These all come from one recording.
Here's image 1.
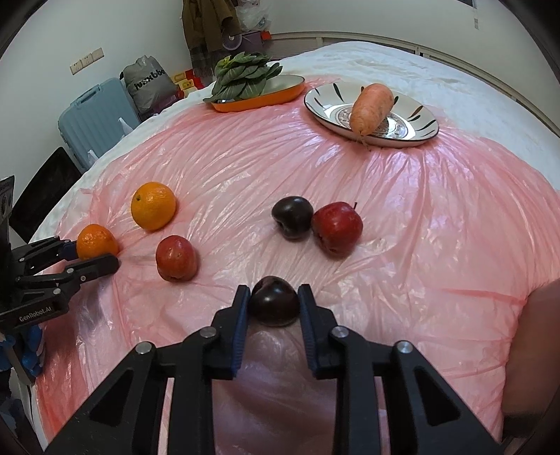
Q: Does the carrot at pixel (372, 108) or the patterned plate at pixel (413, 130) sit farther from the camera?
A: patterned plate
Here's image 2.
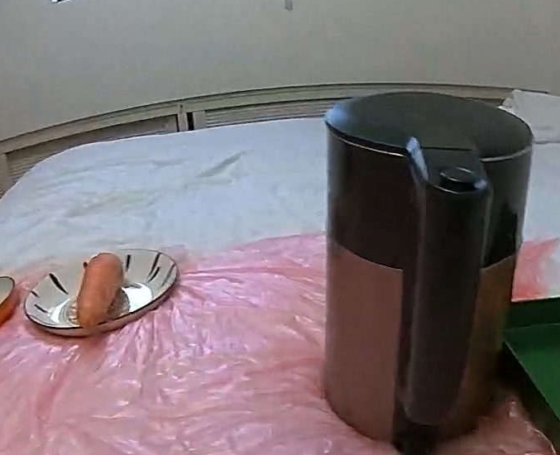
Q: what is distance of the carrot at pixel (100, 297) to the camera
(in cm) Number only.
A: 51.6
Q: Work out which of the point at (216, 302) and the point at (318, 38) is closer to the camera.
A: point at (216, 302)
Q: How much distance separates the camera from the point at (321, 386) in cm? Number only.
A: 39.6
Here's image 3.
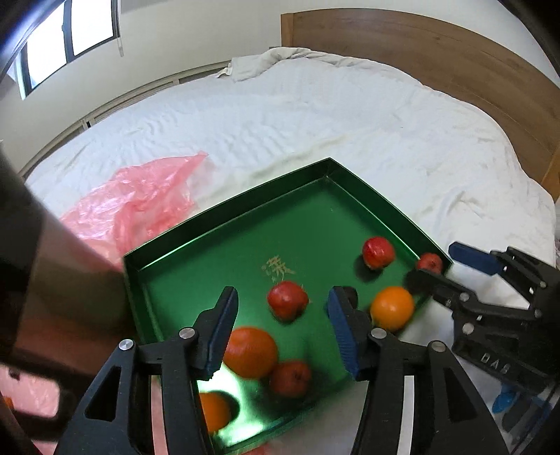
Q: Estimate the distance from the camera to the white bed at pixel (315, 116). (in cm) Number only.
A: 44.3
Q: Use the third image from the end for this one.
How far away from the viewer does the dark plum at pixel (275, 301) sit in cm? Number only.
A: 10.3
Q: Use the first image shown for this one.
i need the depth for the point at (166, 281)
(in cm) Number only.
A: 14.2
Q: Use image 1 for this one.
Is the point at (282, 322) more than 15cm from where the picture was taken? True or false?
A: False.
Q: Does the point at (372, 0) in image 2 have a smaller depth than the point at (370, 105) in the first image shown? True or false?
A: False.
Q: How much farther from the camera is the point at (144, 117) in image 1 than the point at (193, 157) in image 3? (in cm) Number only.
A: 77.4
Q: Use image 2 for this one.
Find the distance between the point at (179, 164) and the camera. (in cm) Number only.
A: 114.2
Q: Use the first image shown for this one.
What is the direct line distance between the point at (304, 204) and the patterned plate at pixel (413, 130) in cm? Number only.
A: 20.9
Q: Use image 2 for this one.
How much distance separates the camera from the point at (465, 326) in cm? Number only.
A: 23.6
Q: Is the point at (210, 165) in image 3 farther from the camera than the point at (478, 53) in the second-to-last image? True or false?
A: False.
